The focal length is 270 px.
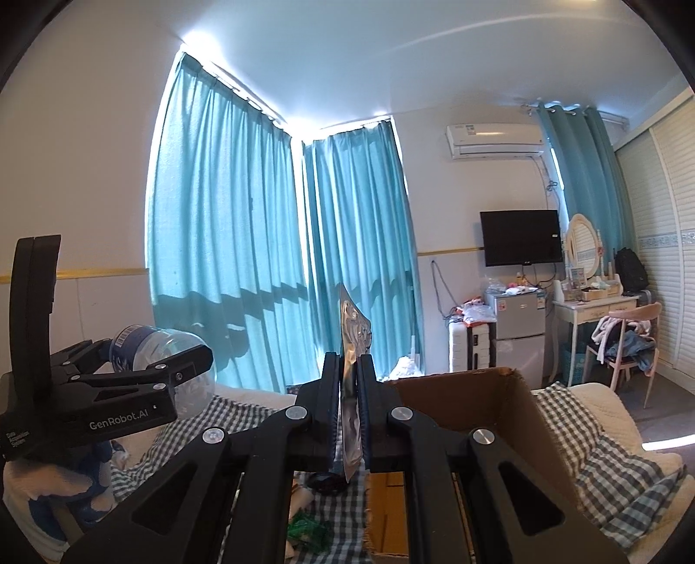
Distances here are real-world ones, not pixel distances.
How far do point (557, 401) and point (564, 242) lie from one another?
1888 millimetres

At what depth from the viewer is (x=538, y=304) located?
1.481m

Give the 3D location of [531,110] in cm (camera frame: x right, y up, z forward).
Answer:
(171.8, 167.7, 160.4)

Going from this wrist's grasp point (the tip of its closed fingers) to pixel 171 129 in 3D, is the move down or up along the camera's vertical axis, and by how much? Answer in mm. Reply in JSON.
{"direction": "up", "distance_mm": 822}

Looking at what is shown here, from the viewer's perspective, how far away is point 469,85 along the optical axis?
1.503 m

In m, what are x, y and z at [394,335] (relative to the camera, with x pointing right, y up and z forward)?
(0.416, -0.378, 2.256)

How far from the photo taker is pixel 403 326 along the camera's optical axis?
7.303ft

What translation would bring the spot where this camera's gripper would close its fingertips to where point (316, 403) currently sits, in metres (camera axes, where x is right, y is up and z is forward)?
(-0.011, -0.002, -0.043)

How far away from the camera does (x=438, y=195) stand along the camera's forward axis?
199.9 cm

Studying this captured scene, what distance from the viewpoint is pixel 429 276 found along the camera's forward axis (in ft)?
6.795

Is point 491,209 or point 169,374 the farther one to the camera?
point 491,209

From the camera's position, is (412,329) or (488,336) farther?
(412,329)

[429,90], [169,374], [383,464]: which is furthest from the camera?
[429,90]

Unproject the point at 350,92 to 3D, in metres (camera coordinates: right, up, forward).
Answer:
(0.038, 1.571, 1.694)

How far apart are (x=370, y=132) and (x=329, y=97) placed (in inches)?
22.00

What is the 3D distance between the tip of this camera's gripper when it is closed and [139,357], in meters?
0.154

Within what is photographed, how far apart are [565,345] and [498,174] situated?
1483 millimetres

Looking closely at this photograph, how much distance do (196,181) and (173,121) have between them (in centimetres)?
36.0

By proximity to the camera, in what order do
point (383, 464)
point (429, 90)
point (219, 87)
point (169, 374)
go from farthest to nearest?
point (429, 90) → point (219, 87) → point (169, 374) → point (383, 464)

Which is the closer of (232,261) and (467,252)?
(232,261)

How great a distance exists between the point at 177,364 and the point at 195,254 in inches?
46.88

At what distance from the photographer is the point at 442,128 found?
1.916m

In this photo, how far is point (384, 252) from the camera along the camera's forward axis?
2232 millimetres

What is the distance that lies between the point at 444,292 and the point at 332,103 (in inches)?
71.53

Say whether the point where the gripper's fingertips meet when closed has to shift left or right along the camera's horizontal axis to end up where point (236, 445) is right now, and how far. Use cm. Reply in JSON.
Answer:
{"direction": "left", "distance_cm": 3.4}

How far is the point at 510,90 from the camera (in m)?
1.464

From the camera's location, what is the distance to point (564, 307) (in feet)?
4.858
